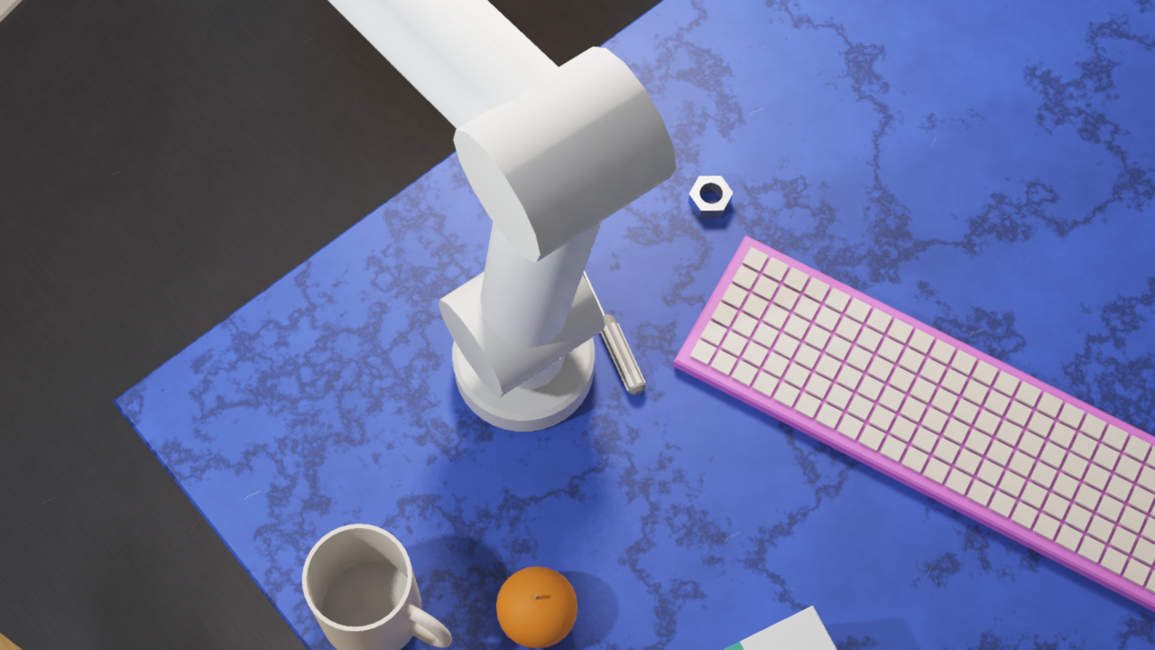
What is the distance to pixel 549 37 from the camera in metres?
2.499

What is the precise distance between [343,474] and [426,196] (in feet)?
0.838

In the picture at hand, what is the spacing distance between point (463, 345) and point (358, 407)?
0.431ft

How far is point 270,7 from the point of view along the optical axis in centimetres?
251.4

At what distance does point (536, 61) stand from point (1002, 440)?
1.968 feet

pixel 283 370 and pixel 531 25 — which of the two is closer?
pixel 283 370

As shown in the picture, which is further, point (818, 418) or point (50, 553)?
point (50, 553)

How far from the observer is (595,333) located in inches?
54.07

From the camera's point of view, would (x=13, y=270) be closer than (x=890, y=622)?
No

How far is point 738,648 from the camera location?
1.321 meters

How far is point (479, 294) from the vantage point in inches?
52.85

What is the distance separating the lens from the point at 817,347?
1.471 meters

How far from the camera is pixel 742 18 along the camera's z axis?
160.8 centimetres

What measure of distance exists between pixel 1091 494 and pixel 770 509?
25.4cm

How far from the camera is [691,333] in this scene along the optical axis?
147.7cm

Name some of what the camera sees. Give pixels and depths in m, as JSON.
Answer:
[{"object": "keyboard", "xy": [933, 415], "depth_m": 1.448}, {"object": "nut", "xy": [715, 187], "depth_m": 1.532}]

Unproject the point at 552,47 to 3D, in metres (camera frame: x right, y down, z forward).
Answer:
(-0.034, -0.385, 2.493)

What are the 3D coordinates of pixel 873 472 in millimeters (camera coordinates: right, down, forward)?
(238, 119, 1447)
